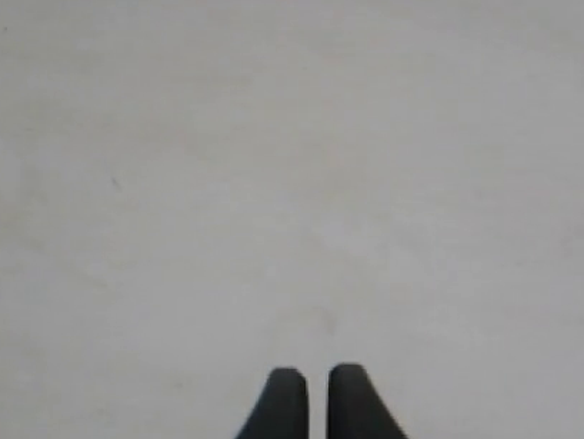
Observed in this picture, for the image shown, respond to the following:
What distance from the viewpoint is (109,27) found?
0.338 meters

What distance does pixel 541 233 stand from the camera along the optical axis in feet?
1.063

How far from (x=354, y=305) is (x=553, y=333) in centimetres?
9.2

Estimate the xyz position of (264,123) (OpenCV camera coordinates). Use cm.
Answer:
(-1.3, -4.5, 33.2)

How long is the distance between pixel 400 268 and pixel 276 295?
0.192ft

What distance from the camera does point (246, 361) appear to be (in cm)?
31.9

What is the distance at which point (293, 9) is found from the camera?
338mm

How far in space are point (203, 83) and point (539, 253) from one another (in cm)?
17.6

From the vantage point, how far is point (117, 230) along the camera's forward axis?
0.327m

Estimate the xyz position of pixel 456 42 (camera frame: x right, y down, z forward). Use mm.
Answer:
(78, -84, 335)

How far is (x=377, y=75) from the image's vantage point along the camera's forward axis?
334mm

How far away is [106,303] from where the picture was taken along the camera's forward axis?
0.323 m

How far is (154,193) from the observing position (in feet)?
1.079

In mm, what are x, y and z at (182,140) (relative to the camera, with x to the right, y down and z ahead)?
(-51, -37, 332)

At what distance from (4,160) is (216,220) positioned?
101 millimetres

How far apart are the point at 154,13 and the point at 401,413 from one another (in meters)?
0.219

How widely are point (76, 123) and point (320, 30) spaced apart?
0.402 ft

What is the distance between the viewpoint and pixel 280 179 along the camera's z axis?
0.329 meters
